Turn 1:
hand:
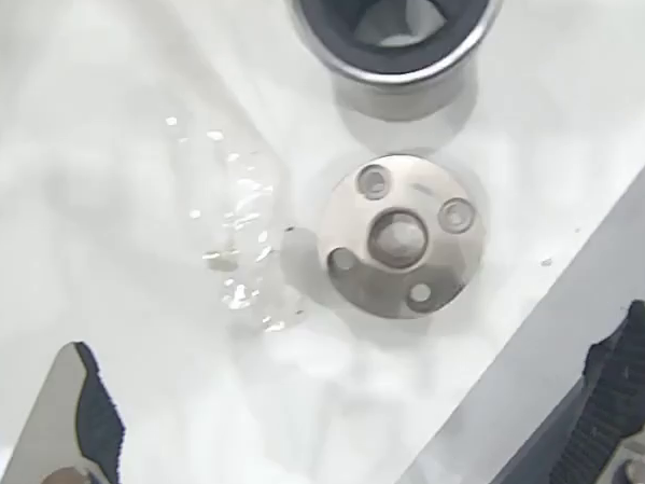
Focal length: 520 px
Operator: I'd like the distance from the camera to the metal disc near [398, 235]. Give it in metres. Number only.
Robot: 0.176
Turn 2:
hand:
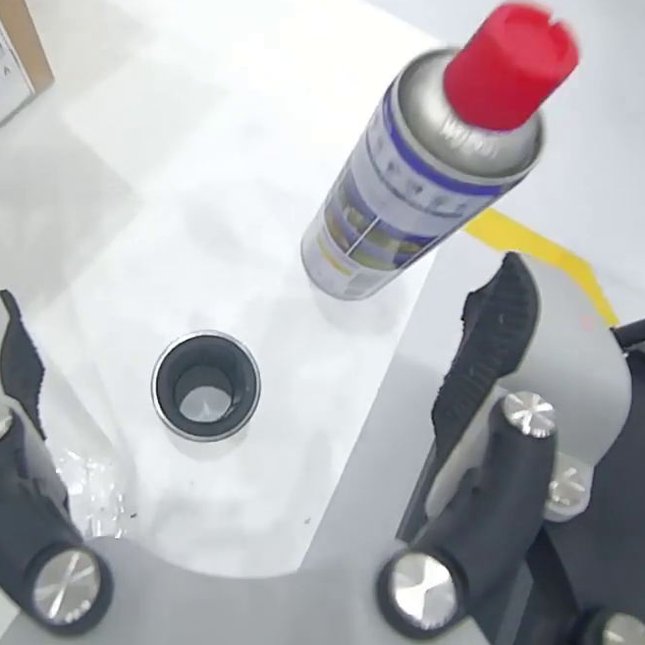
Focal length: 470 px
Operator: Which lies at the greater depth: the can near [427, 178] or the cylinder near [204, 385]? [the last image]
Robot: cylinder
